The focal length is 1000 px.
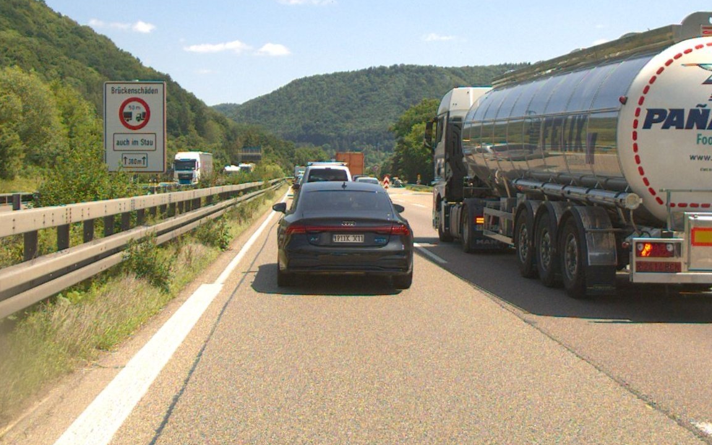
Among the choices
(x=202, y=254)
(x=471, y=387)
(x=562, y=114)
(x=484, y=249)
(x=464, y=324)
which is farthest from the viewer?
(x=484, y=249)

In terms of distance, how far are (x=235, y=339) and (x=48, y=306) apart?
171 cm

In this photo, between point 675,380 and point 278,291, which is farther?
point 278,291

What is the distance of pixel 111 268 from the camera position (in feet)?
38.9

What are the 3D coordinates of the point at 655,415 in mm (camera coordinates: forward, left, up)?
(6602, -1947, -1193)

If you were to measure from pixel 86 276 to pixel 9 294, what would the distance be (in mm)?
2422

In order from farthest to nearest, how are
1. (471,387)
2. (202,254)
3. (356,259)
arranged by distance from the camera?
(202,254), (356,259), (471,387)

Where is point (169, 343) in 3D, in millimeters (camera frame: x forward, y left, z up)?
(9131, 1696, -1048)

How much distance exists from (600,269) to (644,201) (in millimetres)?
1446

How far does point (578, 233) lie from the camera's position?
42.6ft

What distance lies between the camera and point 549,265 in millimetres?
14459

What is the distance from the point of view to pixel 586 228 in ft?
41.3

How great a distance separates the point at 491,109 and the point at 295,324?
10.2 meters

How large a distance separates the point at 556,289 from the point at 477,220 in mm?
5898

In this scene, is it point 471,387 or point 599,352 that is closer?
point 471,387

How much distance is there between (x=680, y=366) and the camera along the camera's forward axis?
8428 mm

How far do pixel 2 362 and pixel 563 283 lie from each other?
9079mm

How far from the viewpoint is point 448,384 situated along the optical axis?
749cm

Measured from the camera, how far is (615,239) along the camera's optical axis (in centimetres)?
1224

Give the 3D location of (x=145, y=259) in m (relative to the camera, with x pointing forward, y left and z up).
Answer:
(12.07, 2.55, -0.42)

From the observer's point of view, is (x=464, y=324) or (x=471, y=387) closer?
(x=471, y=387)

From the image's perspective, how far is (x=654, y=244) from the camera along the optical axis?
10.7 meters

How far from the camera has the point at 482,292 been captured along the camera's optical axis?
13576 mm
